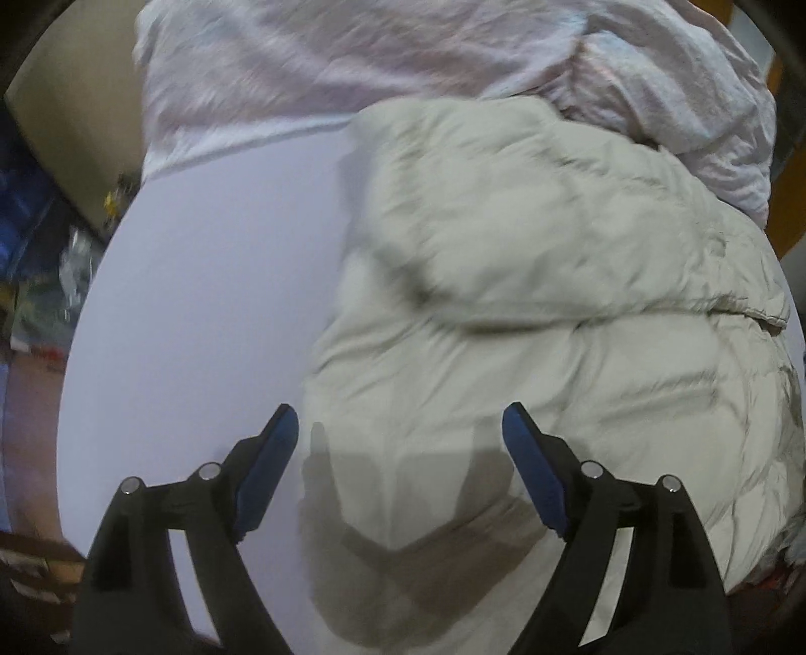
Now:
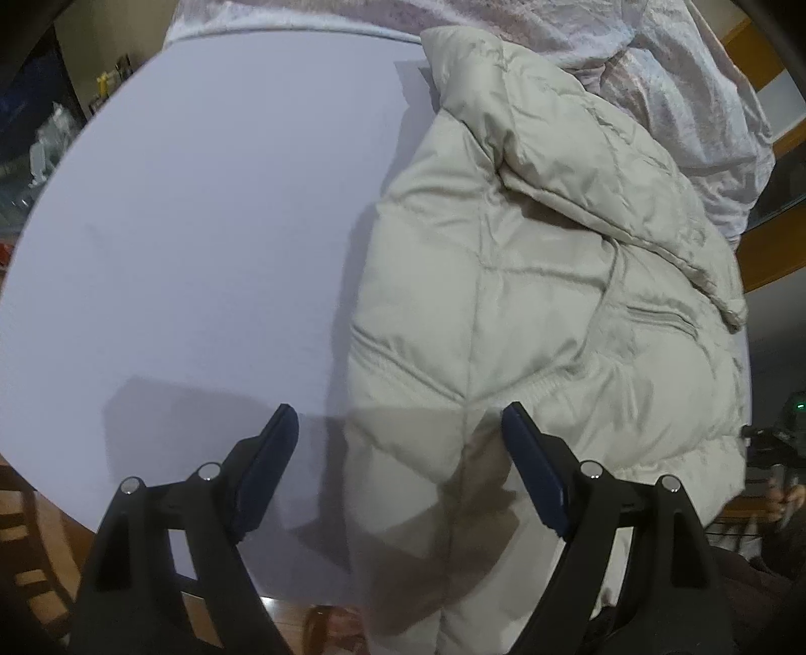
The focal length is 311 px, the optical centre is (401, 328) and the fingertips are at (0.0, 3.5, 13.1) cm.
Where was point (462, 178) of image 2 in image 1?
[376, 329]
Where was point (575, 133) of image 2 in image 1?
[514, 209]
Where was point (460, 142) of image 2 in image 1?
[372, 285]
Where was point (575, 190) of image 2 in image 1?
[517, 295]
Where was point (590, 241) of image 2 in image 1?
[553, 344]
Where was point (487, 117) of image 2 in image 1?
[388, 248]
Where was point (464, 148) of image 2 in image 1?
[378, 289]
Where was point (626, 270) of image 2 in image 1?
[603, 366]
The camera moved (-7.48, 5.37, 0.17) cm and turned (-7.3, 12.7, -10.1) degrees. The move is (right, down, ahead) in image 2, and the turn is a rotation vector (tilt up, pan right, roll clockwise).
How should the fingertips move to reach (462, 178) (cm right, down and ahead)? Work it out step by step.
In image 1: (376, 329)
Lens distortion: large, but it mostly cancels out here
Corrected for the turn = (376, 329) rotated by (7.3, -12.7, 10.1) degrees = (308, 277)
Parallax in x = 308 − 462 = -154 px
Pixels from centre = 308 − 401 = -93 px
Depth = (focal length × move right − pixels from centre × move ahead) / parallax = (311 × (-7.48) − (-93) × 0.17) / (-154) = (-2326.28 − (-15.81)) / (-154) = -2310.47 / (-154) = 15.0 cm
Right of the camera ≈ 3.2 cm
Down from the camera ≈ -8.0 cm
From the fingertips = (right, down, depth) − fingertips = (3.2, -8.0, 15.0) − (0.0, 3.5, 13.1) = (3.2, -11.5, 1.9) cm
Would the fingertips close on that exact spot? no
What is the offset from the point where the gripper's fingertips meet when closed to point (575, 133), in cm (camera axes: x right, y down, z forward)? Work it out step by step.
In image 1: (514, 209)
Lens distortion: too large to triangulate
Depth ≈ 15.3 cm
Right of the camera ≈ 11.7 cm
Down from the camera ≈ -13.1 cm
From the fingertips = (right, down, depth) − fingertips = (11.7, -13.1, 15.3) − (0.0, 3.5, 13.1) = (11.7, -16.6, 2.2) cm
Would the fingertips close on that exact spot? no
